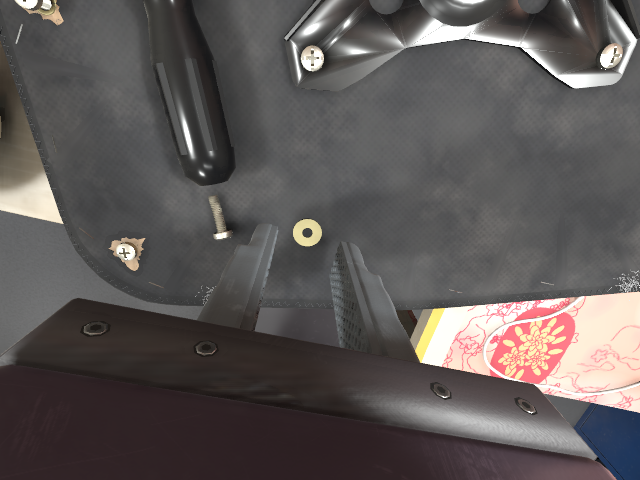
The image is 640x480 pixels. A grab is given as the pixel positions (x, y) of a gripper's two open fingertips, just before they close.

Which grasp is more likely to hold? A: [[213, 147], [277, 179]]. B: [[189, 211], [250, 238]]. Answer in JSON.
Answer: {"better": "B", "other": "misses"}

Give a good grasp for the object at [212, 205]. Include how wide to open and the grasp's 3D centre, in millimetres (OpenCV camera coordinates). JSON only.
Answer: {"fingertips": [[178, 208], [262, 241]], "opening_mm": 53, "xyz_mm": [-60, -9, 198]}

